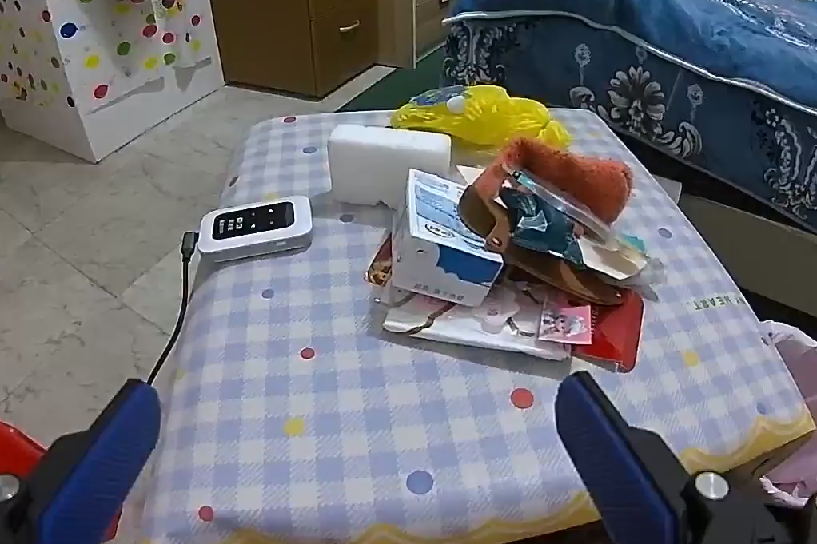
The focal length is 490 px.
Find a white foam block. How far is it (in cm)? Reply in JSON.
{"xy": [368, 158], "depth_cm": 40.5}
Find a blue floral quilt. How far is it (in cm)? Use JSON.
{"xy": [742, 61], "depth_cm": 49.4}
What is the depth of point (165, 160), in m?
1.388
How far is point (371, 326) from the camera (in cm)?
33.8
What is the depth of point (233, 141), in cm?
144.2
